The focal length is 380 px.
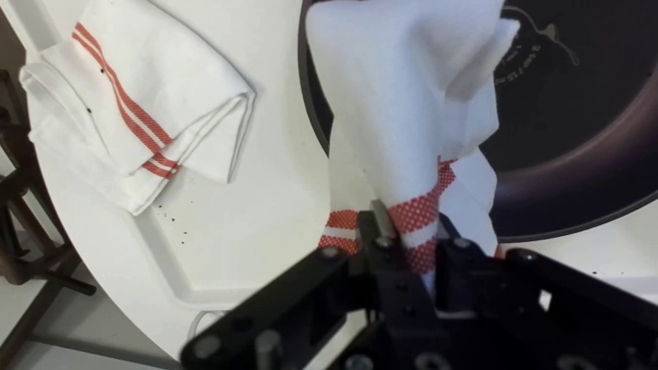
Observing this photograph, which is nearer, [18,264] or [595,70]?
[595,70]

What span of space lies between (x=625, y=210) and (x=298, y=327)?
33.6cm

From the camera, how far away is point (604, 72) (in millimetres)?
299

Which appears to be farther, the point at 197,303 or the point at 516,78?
the point at 197,303

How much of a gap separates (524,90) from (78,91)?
42.9cm

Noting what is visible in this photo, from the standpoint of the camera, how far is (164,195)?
469 mm

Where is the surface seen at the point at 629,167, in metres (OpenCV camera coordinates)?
(0.252, -0.016, 0.317)

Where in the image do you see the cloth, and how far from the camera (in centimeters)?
(380,92), 13.3 centimeters

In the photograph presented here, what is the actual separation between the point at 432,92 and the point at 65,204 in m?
0.546

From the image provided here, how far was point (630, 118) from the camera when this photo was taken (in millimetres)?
312

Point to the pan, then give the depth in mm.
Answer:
(560,124), 328 mm

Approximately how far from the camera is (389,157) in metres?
0.138

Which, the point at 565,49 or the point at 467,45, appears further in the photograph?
the point at 565,49

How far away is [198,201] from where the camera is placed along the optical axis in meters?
0.464

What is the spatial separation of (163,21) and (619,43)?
37.7 cm

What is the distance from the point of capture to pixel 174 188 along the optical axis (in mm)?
461

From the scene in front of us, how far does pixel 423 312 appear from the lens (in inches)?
3.50

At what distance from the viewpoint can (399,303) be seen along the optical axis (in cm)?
9.2

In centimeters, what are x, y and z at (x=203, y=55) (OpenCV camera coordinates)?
(-11.7, -12.2, 35.1)
